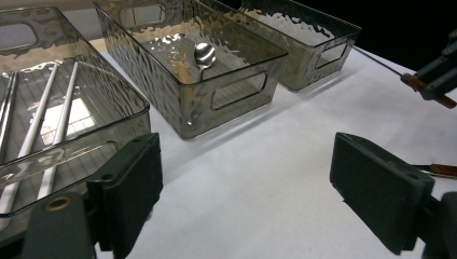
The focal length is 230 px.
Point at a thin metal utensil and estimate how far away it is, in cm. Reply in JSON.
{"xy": [44, 183], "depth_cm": 20.3}
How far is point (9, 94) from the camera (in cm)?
28.6
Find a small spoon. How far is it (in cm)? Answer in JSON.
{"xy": [205, 51], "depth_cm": 37.0}
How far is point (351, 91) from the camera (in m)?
0.390
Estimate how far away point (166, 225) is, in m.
0.198
